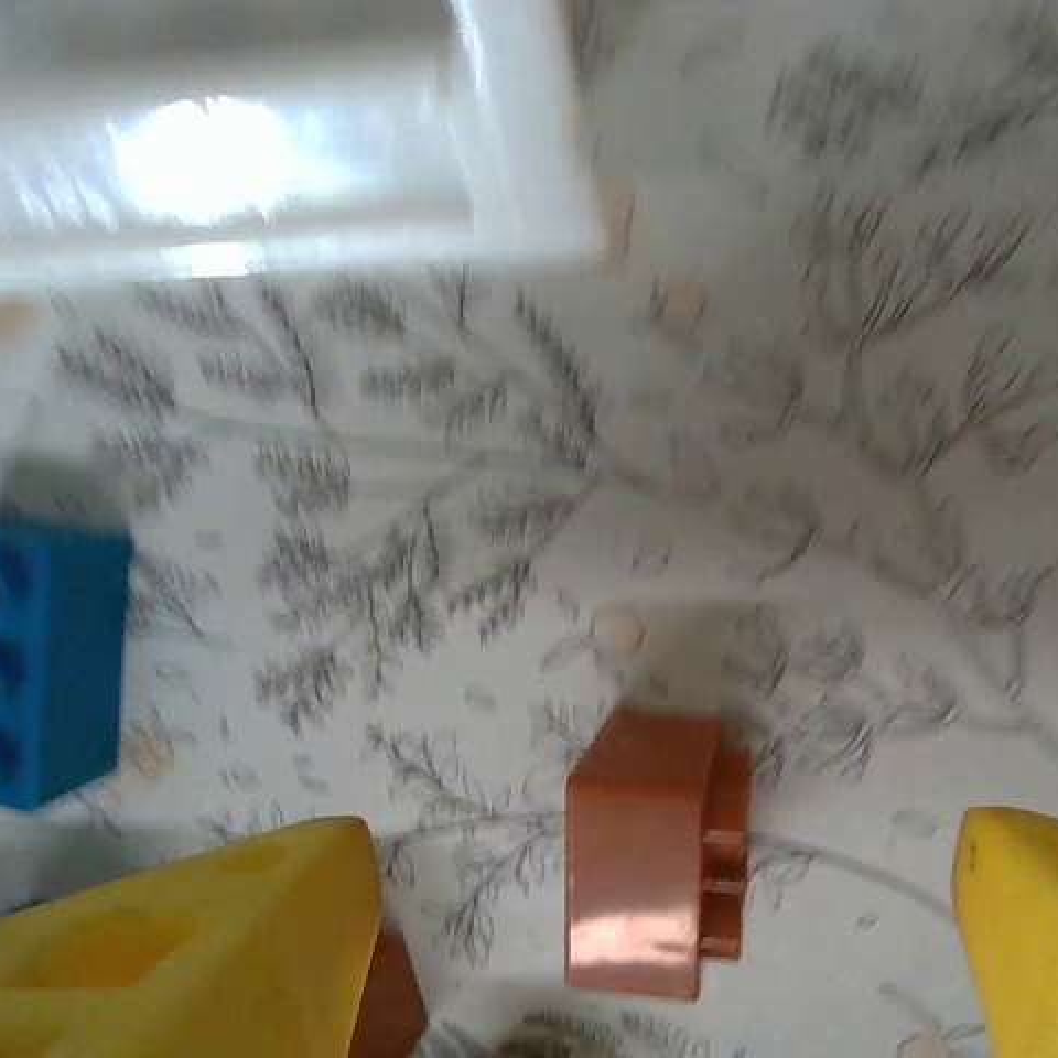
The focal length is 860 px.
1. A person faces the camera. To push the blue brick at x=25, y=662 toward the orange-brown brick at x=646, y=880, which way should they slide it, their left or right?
left
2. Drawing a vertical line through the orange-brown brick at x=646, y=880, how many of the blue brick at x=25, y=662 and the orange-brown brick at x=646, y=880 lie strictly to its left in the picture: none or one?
one
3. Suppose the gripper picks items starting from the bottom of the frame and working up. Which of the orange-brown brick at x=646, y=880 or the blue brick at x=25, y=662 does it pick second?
the blue brick
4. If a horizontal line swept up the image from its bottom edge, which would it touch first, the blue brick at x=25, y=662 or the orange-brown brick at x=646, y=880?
the orange-brown brick
